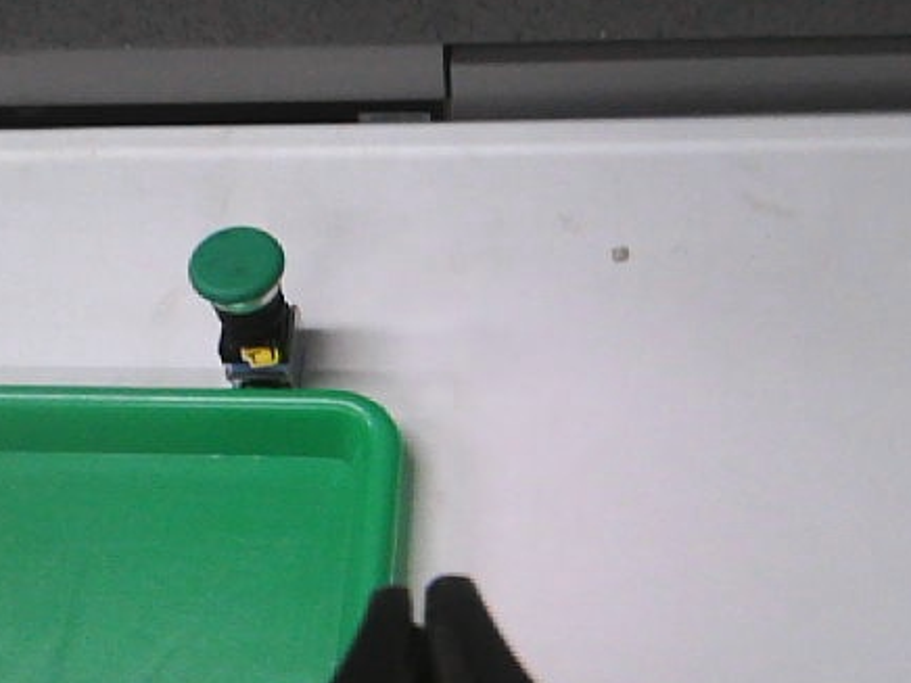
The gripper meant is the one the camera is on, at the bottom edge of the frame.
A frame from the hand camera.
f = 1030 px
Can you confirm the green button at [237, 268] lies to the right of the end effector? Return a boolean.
False
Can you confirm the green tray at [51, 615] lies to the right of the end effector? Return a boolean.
False
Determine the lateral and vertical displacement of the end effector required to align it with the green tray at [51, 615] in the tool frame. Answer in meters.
0.148 m left; 0.158 m down.
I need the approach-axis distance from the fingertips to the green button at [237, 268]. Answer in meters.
0.293 m.
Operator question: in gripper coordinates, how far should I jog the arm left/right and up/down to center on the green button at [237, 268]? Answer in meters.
0.074 m left; 0.029 m down.
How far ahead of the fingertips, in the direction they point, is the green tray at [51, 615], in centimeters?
25.0 cm.
